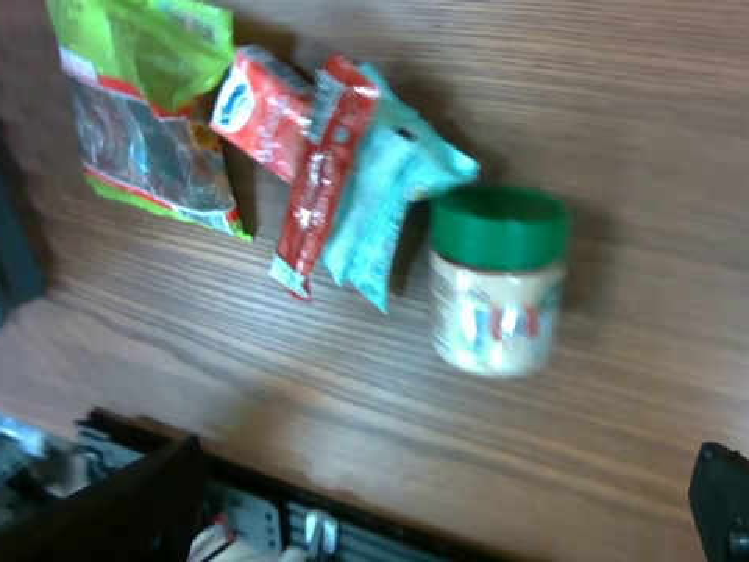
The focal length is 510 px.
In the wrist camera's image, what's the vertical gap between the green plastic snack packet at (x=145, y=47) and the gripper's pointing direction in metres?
0.073 m up
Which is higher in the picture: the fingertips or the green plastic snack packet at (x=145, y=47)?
the green plastic snack packet at (x=145, y=47)
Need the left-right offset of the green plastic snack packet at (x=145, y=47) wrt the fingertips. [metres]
0.163 m to the left
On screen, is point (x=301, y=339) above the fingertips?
yes
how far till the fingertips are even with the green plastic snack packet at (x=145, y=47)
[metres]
roughly 0.222 m
